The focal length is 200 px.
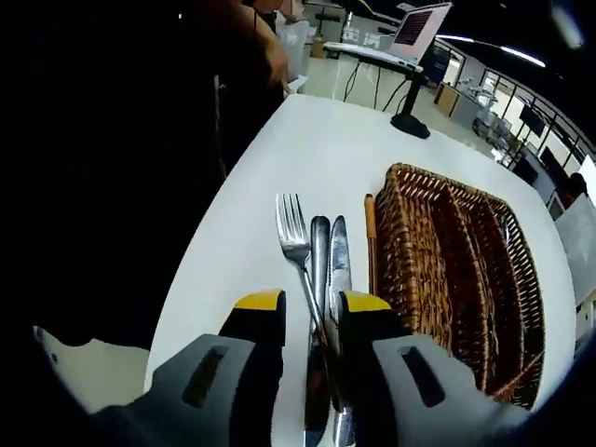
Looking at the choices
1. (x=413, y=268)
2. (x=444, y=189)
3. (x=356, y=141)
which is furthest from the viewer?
(x=356, y=141)

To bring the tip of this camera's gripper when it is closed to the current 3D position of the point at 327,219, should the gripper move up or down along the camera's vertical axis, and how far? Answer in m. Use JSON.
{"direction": "up", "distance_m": 0.043}

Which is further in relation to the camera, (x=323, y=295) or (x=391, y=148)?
(x=391, y=148)

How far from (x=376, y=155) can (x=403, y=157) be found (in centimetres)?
5.8

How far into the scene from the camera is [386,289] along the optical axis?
5.58 inches

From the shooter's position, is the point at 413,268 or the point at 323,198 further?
the point at 323,198

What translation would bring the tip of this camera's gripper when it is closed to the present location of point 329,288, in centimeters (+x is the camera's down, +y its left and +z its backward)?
(1.4, -0.6, -3.0)

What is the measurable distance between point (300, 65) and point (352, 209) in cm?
89.9

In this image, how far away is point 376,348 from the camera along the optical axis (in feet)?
0.18

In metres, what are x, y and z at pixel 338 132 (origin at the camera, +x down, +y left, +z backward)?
(-0.134, -0.054, -0.333)

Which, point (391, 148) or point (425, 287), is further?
point (391, 148)

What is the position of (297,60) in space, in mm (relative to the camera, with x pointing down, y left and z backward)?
(-682, 51, -735)

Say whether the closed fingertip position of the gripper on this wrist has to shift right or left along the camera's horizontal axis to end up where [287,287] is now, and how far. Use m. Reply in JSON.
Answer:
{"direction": "left", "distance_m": 0.029}

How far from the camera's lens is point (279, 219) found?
197 millimetres

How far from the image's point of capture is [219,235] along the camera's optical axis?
17.7 centimetres

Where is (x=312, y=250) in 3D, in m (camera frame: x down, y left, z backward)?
(0.040, -0.004, -0.180)

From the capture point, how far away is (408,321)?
0.10 metres

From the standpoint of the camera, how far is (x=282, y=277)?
0.16 meters

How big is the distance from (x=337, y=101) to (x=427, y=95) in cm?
657.7

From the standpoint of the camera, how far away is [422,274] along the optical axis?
6.50 inches

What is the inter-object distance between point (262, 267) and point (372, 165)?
0.21 meters

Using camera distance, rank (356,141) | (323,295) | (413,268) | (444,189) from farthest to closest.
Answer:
(356,141) → (444,189) → (323,295) → (413,268)

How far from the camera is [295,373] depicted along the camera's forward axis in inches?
4.22

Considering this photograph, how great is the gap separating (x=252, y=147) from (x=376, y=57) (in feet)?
1.25

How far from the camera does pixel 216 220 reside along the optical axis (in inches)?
7.38

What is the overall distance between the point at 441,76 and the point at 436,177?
21.431ft

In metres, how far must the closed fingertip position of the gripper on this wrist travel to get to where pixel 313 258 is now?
0.05
